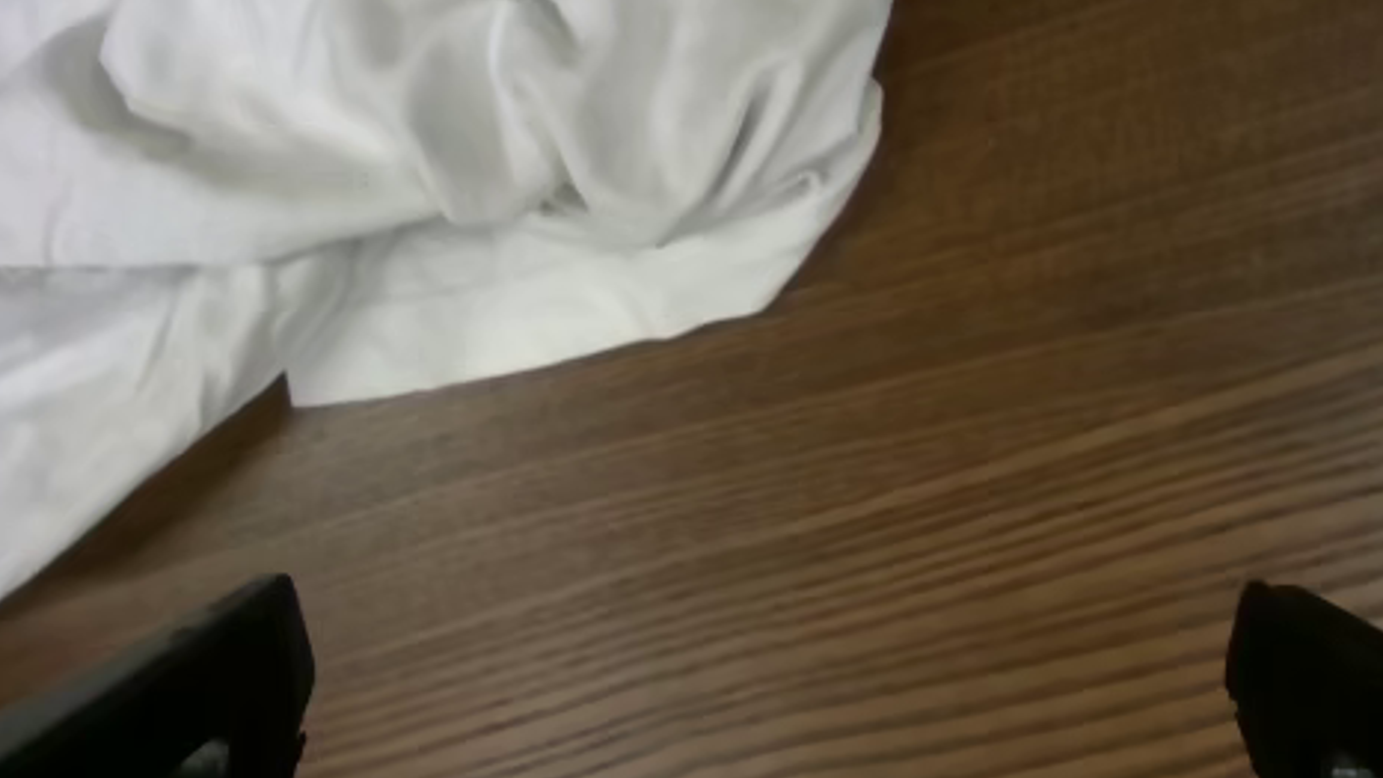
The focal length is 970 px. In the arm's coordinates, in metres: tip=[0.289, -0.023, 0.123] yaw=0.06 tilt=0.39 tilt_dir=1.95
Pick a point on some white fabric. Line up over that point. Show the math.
White fabric: pixel (366, 34)
Where the gripper would land: (862, 385)
Gap right in the picture ≈ -0.115 m
Gap up in the picture ≈ 0.082 m
Picture right, in the arm's axes = (cos(yaw), sin(yaw)) = (cos(0.06), sin(0.06)) = (0.998, 0.060)
Picture up, in the arm's axes = (-sin(yaw), cos(yaw)) = (-0.060, 0.998)
Move = gap right × picture right + gap up × picture up = -0.115 × (0.998, 0.060) + 0.082 × (-0.060, 0.998) = (-0.120, 0.075) m
Target = tip + move = (0.289, -0.023) + (-0.120, 0.075) = (0.169, 0.052) m
Length of the move = √((-0.120)² + 0.075²) = 0.142 m
Lined up before moving (within 0.02 m)? 0.142 ≥ 0.02, so no
